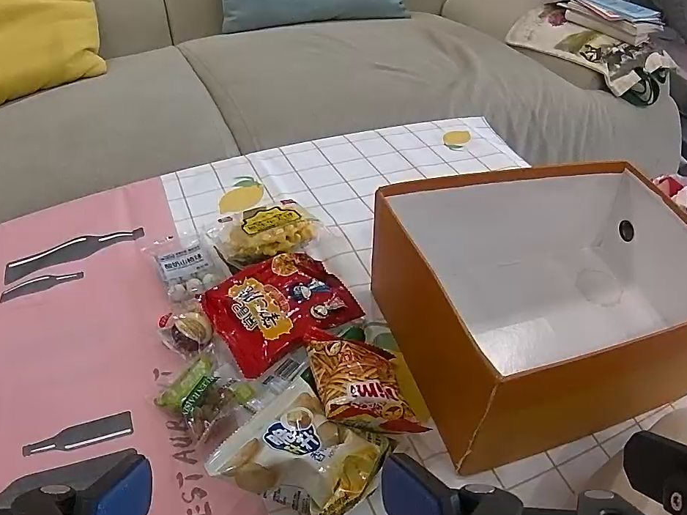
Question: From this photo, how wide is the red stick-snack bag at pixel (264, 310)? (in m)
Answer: About 0.116 metres.

